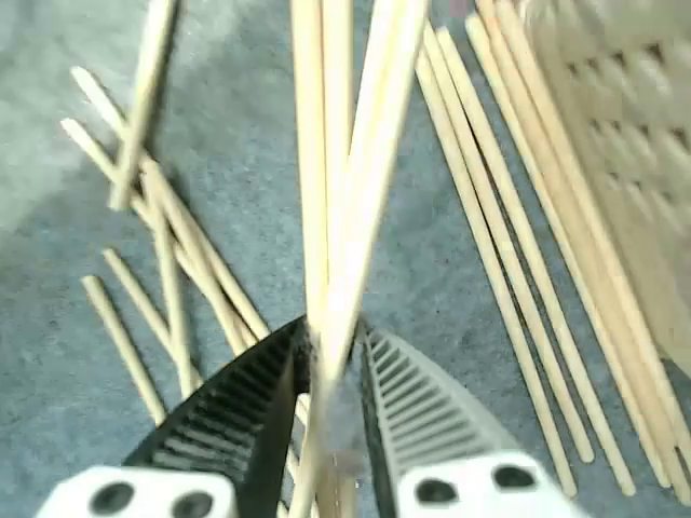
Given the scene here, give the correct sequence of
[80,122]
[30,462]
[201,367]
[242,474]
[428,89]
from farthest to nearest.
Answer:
1. [30,462]
2. [201,367]
3. [80,122]
4. [428,89]
5. [242,474]

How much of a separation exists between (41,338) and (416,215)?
0.623ft

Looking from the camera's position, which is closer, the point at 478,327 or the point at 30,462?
the point at 478,327

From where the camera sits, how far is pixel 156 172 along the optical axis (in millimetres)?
199

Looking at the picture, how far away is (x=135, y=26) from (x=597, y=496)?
26.9 cm

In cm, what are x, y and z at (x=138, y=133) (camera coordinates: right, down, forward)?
(-8.3, -5.0, 19.6)

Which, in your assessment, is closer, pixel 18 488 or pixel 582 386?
pixel 582 386

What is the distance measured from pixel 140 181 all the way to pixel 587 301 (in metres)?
0.186

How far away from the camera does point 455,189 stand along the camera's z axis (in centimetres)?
18.5

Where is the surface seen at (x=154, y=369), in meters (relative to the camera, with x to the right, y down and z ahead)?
(-0.090, 0.053, 0.232)

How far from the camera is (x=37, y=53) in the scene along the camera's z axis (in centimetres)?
19.1

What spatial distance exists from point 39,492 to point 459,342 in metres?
0.245

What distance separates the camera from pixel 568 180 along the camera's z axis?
0.178 m

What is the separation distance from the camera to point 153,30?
0.596 feet

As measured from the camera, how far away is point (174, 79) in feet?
0.613

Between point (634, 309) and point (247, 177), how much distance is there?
0.519ft

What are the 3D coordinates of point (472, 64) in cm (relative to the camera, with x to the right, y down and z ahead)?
(4.4, -6.8, 17.0)

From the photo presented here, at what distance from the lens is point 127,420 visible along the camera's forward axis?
0.798ft

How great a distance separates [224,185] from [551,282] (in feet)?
0.442

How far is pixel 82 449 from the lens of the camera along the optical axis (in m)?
0.254

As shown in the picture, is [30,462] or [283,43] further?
[30,462]

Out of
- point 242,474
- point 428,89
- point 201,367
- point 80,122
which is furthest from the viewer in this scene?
point 201,367

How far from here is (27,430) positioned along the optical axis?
0.257 metres
